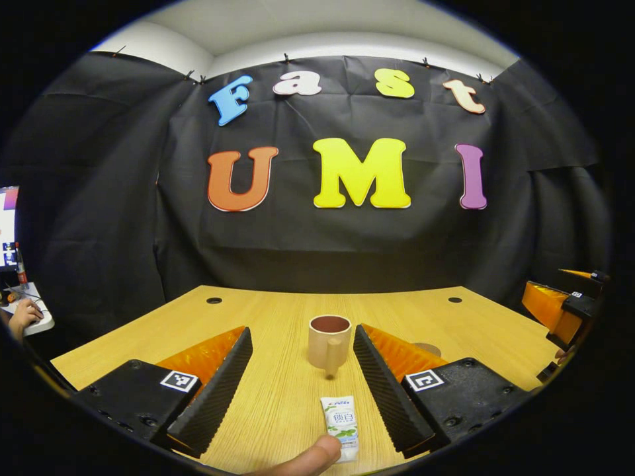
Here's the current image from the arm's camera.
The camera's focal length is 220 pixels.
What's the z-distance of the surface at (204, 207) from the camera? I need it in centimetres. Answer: 74.0 centimetres
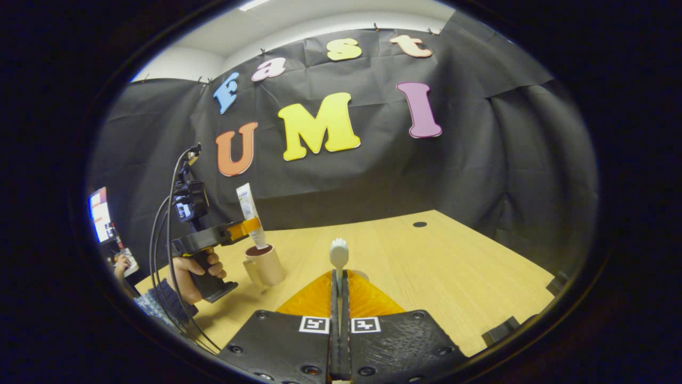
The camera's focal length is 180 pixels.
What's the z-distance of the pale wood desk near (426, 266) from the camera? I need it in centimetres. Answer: 33.8 centimetres
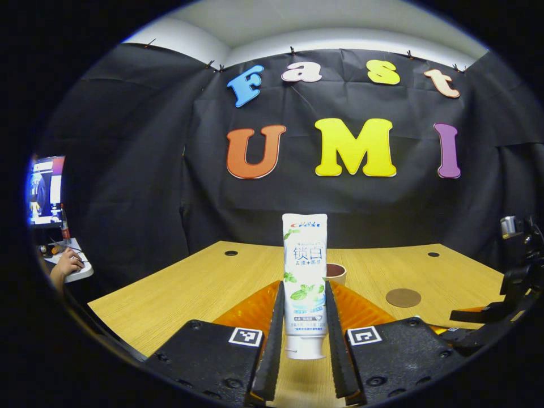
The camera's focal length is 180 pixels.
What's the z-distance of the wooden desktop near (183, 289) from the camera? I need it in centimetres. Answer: 40.2 centimetres
